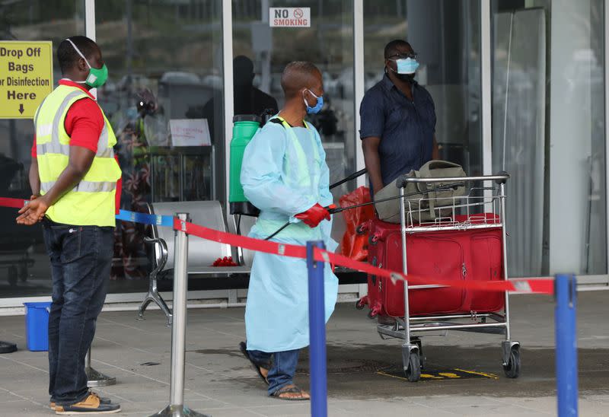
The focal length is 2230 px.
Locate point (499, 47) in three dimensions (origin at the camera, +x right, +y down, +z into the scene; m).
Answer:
(1.94, -1.60, 22.08)

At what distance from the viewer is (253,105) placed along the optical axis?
20.8 metres

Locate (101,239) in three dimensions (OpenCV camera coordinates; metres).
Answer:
(-1.05, 0.16, 11.50)

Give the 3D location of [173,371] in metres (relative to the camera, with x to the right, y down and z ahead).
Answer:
(-0.64, 0.80, 10.96)

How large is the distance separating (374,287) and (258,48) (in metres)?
7.47

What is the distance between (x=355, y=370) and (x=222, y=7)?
7.31m

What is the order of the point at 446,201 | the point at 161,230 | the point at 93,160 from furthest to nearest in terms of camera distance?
the point at 161,230 → the point at 446,201 → the point at 93,160

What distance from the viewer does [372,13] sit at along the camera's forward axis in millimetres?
21453

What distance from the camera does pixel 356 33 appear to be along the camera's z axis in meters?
21.2

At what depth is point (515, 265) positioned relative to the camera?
22500 millimetres

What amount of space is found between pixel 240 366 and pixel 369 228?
4.06 feet

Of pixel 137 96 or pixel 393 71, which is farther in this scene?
pixel 137 96

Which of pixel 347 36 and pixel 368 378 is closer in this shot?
pixel 368 378

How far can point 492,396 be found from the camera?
40.7ft

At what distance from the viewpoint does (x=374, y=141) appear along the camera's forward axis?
15070 millimetres

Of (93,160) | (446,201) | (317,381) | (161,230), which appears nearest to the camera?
(317,381)

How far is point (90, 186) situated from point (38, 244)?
8.61 metres

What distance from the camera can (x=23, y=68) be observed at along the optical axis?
776 inches

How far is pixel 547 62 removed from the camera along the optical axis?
22.4 metres

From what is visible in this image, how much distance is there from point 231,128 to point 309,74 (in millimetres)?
8202

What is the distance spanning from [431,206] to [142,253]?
7641 mm

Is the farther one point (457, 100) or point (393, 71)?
point (457, 100)

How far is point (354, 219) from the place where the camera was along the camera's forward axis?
1977 cm
